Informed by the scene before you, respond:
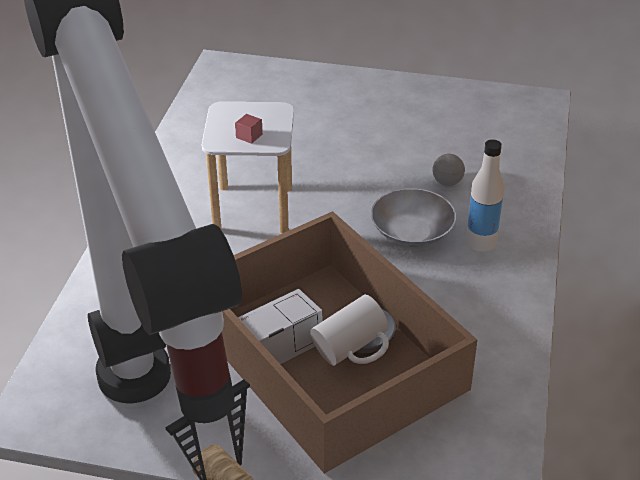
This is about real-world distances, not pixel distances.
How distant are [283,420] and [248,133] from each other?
552 mm

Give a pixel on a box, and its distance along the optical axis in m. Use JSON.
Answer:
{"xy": [285, 325], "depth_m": 1.786}

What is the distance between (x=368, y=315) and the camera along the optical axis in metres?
1.763

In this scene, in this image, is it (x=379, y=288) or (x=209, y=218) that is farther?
(x=209, y=218)

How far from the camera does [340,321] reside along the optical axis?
175.5 cm

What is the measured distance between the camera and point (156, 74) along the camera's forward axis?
146.69 inches

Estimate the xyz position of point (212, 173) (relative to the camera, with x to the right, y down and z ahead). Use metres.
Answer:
(-0.202, -0.125, 2.002)

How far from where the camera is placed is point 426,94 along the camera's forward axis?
247.4 centimetres

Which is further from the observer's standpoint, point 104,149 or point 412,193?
point 412,193

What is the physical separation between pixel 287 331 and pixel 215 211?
1.226 ft

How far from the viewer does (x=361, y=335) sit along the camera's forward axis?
175.7 centimetres

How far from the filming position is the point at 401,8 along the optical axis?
4.081 meters

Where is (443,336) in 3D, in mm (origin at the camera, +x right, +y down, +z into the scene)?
(205, 160, 1769)

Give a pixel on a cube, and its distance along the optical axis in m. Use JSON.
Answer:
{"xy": [248, 128], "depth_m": 1.957}

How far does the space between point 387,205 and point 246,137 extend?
1.083ft

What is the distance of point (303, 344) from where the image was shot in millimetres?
1830

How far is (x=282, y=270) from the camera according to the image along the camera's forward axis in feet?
6.383

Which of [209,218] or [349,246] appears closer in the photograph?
[349,246]

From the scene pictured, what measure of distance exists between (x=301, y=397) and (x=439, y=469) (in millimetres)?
249
